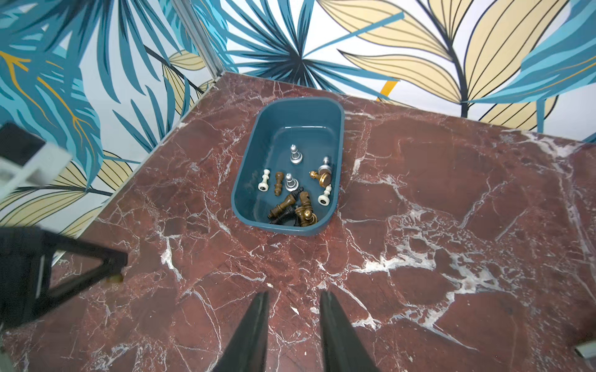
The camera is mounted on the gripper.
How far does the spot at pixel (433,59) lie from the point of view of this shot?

around 36.5cm

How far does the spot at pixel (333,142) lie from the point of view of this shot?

around 41.5cm

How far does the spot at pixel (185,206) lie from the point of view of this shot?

around 42.4cm

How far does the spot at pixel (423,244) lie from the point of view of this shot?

around 30.4cm

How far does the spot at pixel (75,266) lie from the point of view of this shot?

around 40.8cm

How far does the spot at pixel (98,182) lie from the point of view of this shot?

around 51.2cm

